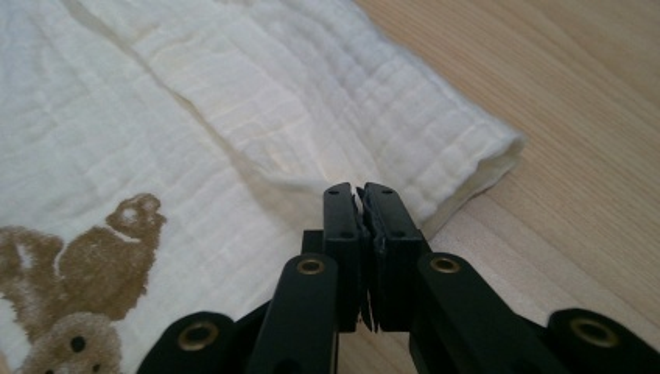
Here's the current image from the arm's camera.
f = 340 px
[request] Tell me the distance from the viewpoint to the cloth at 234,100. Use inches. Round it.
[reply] 6 in
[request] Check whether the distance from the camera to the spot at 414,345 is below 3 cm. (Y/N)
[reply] N
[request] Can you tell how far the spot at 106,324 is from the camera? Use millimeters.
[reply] 110 mm
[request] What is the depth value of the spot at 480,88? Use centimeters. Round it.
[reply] 15 cm
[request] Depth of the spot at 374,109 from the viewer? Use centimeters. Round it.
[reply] 13 cm
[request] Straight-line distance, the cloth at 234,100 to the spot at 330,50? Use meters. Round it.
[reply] 0.05 m
